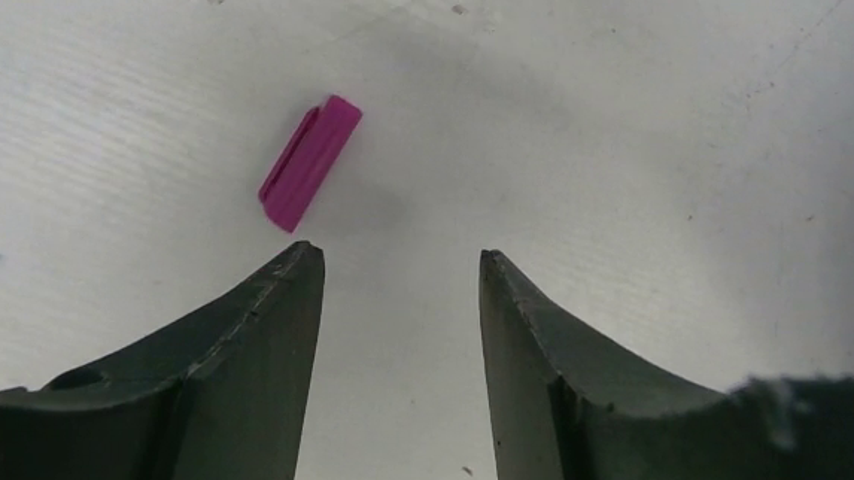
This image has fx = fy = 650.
**The purple-ended marker at x=328, y=122 — how long is it? I need it in centimeters. No need to be exact. Just the number.**
4

**Tell me if the purple-ended marker at x=328, y=122 is wider than 2.5 centimetres. (Y/N)**
N

**camera to the purple-ended marker at x=328, y=122 distance pls
I need it in centimeters. No need to be exact. Just the number.**
19

